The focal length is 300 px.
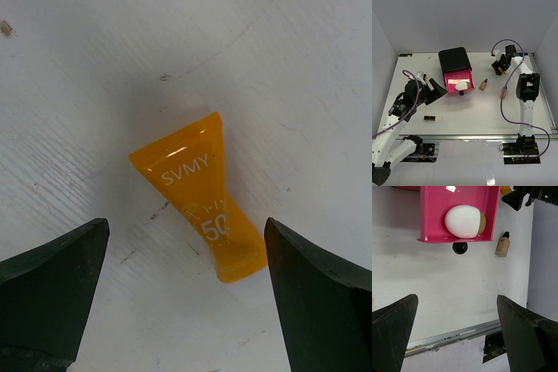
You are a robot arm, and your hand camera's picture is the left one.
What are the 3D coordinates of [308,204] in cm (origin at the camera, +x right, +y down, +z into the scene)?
(7.2, 1.1, 17.5)

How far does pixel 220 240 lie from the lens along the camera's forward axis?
0.479ft

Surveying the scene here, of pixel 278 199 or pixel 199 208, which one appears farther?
pixel 278 199

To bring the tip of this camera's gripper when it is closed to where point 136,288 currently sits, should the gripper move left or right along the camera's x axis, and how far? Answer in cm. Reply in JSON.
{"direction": "left", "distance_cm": 3.0}

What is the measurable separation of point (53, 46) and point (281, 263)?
0.451ft

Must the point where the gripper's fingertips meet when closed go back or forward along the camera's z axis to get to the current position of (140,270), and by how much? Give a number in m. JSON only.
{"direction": "forward", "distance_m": 0.030}

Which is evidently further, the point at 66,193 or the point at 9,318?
the point at 66,193

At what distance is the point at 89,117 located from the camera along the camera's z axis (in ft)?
0.495

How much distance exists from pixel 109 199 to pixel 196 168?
0.181 feet

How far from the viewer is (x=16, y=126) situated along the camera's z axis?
5.89 inches

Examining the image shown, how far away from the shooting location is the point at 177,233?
174 mm

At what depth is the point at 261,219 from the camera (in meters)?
0.175

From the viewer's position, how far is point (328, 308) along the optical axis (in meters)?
0.075

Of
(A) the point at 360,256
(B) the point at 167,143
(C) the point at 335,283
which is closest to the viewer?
(C) the point at 335,283

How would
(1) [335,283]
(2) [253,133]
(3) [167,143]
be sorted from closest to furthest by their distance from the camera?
(1) [335,283] < (3) [167,143] < (2) [253,133]

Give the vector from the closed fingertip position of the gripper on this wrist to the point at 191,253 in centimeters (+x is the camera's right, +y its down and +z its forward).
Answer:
(0.4, 2.1, 2.9)

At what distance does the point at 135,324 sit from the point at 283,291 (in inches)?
4.43

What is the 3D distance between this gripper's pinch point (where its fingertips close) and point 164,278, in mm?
50

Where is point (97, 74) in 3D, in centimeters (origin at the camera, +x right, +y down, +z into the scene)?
(-4.2, -5.3, 14.5)

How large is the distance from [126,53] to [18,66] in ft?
0.161

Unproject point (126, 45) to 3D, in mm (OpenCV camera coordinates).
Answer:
(-28, -65, 143)

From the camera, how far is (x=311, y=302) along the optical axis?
86 mm

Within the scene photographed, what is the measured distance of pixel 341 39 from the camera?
0.149 m

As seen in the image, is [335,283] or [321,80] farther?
[321,80]

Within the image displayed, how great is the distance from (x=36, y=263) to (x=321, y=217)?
0.154 meters

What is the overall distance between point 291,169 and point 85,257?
0.378 feet

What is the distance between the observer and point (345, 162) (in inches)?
6.65
